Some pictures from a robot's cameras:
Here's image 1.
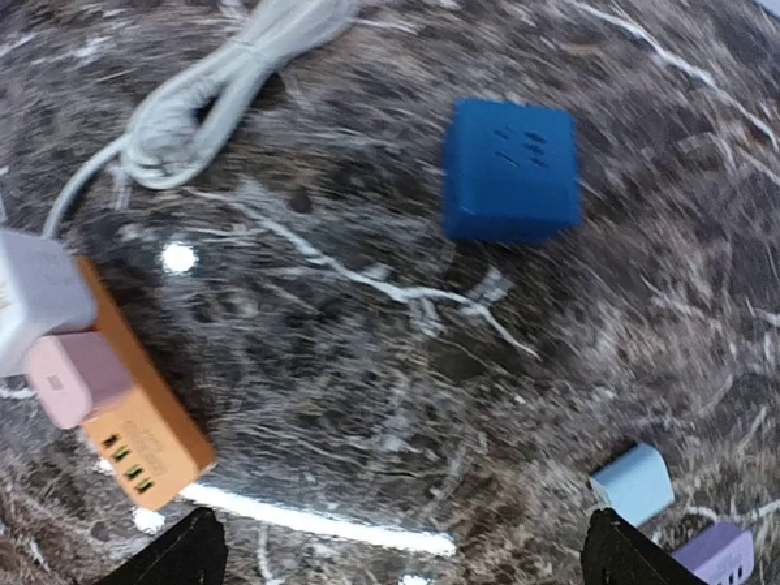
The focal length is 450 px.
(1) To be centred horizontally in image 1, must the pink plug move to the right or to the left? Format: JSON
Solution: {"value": "right"}
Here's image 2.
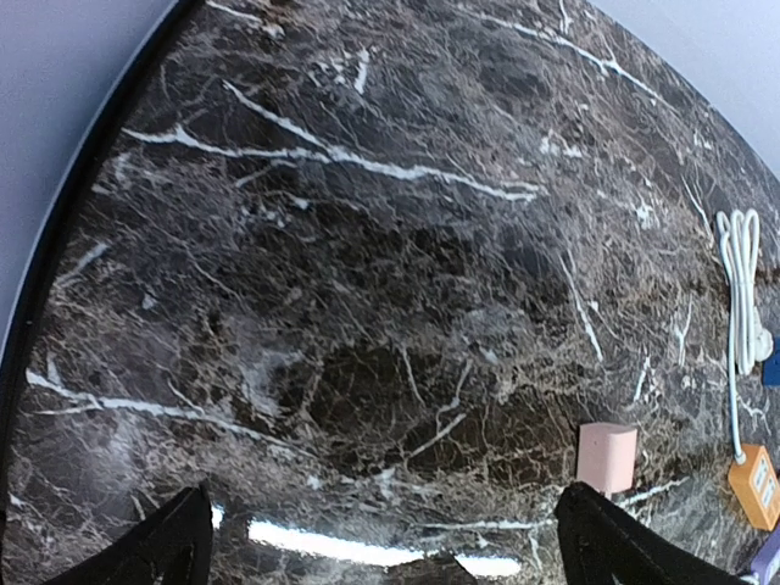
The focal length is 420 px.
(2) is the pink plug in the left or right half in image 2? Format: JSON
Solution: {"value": "right"}
